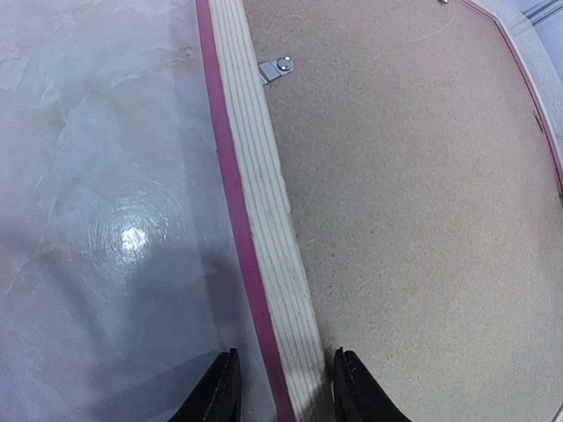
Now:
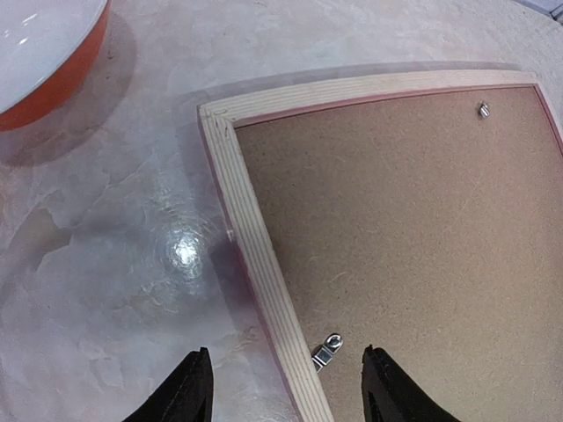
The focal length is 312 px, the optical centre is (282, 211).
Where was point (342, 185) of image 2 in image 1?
out of view
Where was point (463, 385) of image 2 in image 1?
[451, 216]
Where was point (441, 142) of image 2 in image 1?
out of view
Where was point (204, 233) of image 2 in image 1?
out of view
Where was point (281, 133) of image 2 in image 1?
out of view
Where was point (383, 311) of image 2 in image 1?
[343, 67]
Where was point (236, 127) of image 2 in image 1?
out of view
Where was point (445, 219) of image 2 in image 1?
[406, 36]
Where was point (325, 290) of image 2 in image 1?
[279, 23]
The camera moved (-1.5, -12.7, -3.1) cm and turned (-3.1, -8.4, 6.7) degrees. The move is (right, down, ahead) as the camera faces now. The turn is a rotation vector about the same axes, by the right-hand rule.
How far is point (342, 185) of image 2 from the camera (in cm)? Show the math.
In image 1: out of view, so can't triangulate
Depth by eye ≈ 15.7 cm
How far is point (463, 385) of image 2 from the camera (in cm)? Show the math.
In image 1: (451, 216)
Lens distortion: too large to triangulate
Depth by eye ≈ 15.4 cm
